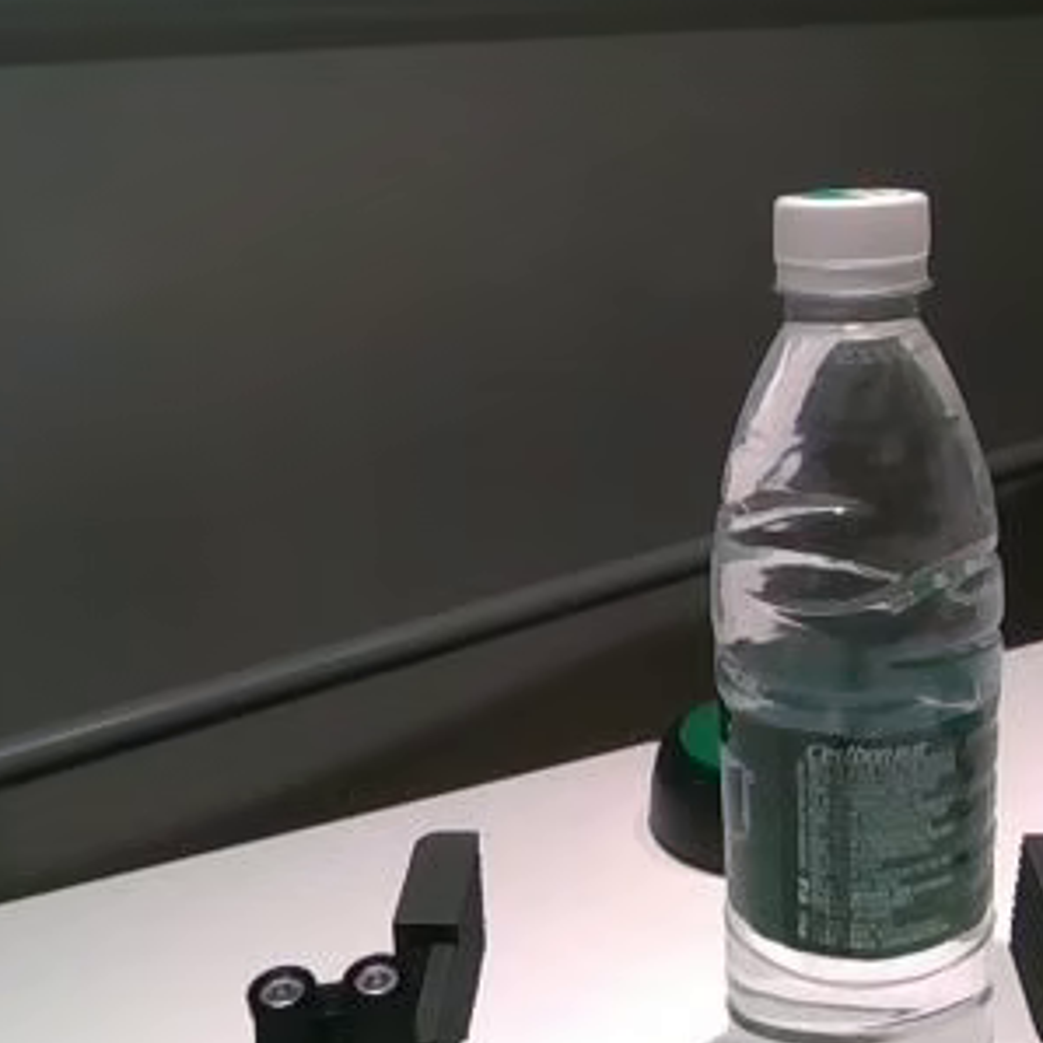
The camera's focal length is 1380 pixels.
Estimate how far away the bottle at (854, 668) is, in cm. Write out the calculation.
Physical size ≈ 6.2 cm
Edges: (719, 668), (999, 668)
Size in pixels = 999 - 719 = 280 px
Distance = focal length · physical size / size in pixels = 1380 · 6.2 / 280 = 30.6 cm
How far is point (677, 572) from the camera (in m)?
0.858
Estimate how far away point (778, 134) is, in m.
1.055
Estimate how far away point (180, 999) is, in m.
0.398
